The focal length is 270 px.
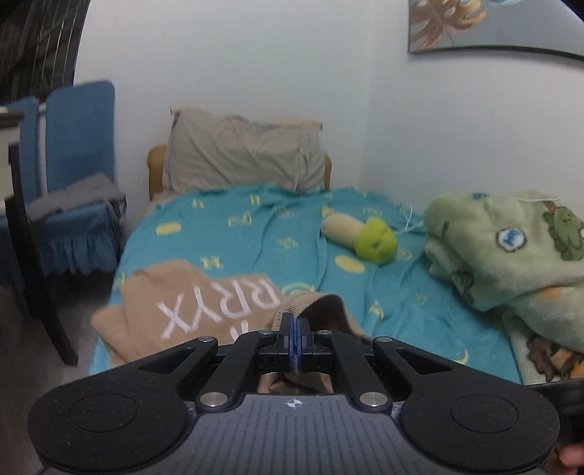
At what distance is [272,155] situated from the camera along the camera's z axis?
3.497ft

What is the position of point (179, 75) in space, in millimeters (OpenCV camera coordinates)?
(-547, -844, 993)

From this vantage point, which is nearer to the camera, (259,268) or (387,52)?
(259,268)

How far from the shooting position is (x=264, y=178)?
106.8 centimetres

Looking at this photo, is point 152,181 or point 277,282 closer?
point 277,282

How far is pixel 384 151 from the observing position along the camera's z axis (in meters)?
1.32

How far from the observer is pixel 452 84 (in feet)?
2.77

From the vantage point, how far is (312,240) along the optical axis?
2.241 ft

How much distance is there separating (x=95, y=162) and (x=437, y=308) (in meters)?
1.42

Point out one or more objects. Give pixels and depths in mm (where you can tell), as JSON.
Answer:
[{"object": "green plush toy", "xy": [376, 242], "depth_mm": 622}, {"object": "shirt", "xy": [204, 307]}, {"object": "bed", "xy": [401, 303], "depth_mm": 483}, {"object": "pillow", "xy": [240, 154], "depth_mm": 1017}]

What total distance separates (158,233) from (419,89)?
1.24 m

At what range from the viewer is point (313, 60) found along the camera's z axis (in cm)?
116.0

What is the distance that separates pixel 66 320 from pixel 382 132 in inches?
69.39

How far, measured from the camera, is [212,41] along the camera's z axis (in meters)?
0.96

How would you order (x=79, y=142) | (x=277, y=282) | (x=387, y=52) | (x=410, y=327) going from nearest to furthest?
(x=410, y=327), (x=277, y=282), (x=79, y=142), (x=387, y=52)

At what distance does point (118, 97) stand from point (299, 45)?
0.94m

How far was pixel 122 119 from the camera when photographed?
986 millimetres

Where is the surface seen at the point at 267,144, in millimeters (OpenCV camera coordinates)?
(-115, -460, 1071)
